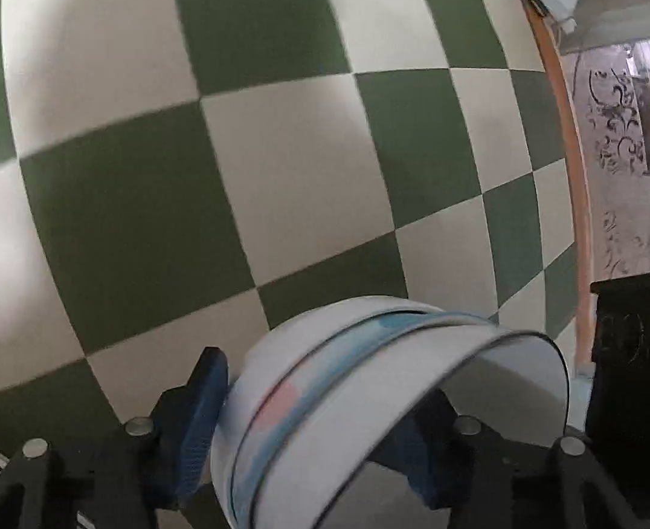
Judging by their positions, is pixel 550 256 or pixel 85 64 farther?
pixel 550 256

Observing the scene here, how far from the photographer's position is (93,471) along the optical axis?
0.062m

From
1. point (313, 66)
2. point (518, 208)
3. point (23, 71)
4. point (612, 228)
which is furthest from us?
point (612, 228)

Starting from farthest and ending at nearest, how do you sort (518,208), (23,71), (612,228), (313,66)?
(612,228), (518,208), (313,66), (23,71)

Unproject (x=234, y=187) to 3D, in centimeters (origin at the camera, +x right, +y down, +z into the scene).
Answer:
(-3.7, -3.2, 14.9)

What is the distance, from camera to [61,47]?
10.3 cm

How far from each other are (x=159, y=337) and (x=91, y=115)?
0.095 m

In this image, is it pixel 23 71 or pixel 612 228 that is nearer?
pixel 23 71

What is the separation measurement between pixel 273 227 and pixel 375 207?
54 mm

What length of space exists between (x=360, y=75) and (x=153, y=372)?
17.1 centimetres

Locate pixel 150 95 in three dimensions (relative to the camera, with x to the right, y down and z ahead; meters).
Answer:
(-0.069, -0.068, 0.126)

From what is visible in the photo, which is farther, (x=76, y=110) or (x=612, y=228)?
(x=612, y=228)

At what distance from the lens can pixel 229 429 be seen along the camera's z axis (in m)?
0.097

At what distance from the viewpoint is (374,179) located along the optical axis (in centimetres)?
18.1

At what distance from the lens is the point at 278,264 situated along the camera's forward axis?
162mm

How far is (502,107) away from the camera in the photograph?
227 millimetres

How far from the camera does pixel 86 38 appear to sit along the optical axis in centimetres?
10.8

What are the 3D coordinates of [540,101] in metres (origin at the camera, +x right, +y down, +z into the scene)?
(0.186, -0.136, 0.255)

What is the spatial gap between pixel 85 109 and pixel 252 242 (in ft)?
0.298

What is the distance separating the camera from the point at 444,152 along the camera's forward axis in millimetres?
202

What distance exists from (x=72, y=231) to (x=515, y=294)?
0.281 metres

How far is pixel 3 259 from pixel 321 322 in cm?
12.7

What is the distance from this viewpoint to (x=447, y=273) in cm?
21.4
